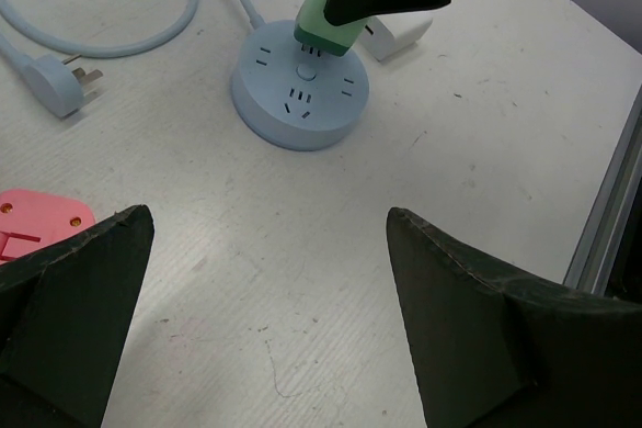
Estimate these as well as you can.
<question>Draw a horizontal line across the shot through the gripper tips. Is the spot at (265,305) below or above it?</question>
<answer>Below</answer>
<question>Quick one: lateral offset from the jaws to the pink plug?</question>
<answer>Left 134 mm</answer>
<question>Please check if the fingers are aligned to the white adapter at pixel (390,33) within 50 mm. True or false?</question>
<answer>False</answer>
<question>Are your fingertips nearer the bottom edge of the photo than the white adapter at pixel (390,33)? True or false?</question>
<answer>True</answer>
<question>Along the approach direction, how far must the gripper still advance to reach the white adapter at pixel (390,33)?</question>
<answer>234 mm</answer>
